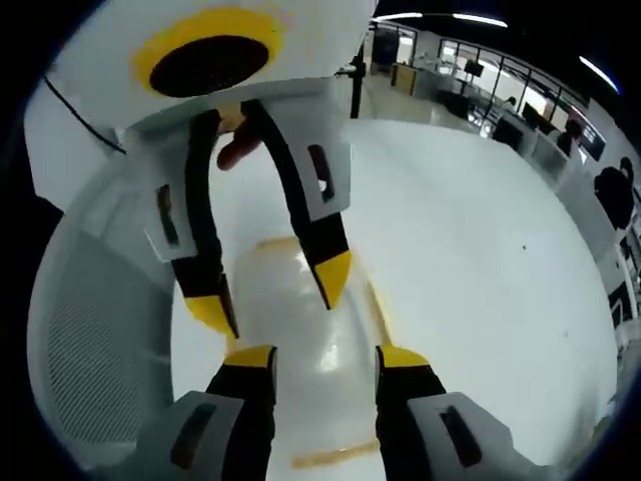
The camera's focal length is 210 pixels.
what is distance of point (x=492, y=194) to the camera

36.8cm

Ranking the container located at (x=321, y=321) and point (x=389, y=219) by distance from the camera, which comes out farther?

Point (x=389, y=219)

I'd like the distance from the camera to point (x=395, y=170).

37.7cm

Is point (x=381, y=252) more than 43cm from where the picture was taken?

No

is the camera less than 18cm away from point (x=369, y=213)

No

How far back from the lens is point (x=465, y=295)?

23.2cm

